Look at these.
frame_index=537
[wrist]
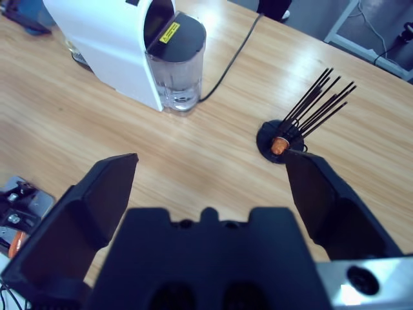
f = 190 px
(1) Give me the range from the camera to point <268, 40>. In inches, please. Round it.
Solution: 21 inches
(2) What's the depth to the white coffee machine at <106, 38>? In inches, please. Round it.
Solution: 12 inches
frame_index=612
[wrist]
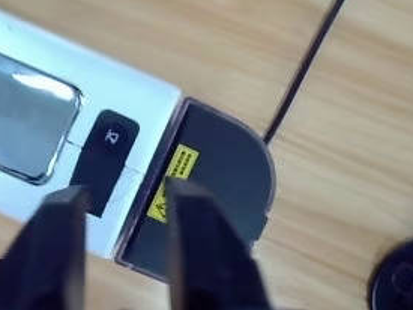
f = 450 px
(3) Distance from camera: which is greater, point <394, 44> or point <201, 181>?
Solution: Point <394, 44>
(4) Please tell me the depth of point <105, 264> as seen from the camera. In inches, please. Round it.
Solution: 16 inches
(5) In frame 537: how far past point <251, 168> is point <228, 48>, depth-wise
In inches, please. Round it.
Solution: 3 inches
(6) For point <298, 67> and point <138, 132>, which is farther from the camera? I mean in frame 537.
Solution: Point <298, 67>
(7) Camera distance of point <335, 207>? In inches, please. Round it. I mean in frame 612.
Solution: 17 inches
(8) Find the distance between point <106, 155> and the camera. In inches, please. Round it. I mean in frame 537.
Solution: 16 inches
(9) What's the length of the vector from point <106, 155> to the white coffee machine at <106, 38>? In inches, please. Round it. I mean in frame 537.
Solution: 9 inches
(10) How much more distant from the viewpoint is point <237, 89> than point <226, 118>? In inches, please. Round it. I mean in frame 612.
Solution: 7 inches
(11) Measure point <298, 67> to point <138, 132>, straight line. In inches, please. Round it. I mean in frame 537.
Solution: 18 inches
